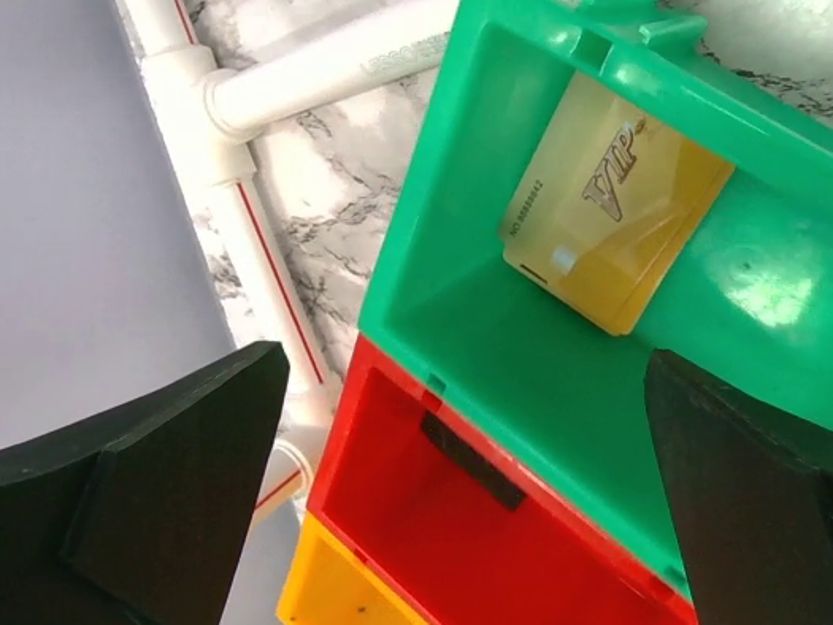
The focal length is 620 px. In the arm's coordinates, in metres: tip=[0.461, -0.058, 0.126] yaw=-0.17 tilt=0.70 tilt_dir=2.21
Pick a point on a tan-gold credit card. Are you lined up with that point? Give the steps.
Tan-gold credit card: at (616, 191)
Where the gripper would land if lowered straight down: (594, 256)
Error right in the picture ≈ 0.006 m
Error up in the picture ≈ 0.025 m
Picture right, in the arm's axes = (cos(yaw), sin(yaw)) = (cos(-0.17), sin(-0.17)) = (0.986, -0.169)
Picture up, in the arm's axes = (-sin(yaw), cos(yaw)) = (0.169, 0.986)
Move = error right × picture right + error up × picture up = 0.006 × (0.986, -0.169) + 0.025 × (0.169, 0.986) = (0.010, 0.024) m
Goal = tip + move = (0.461, -0.058) + (0.010, 0.024) = (0.471, -0.034) m
Distance to move = √(0.010² + 0.024²) = 0.026 m
Lined up (within 0.02 m)? 0.026 ≥ 0.02, so no
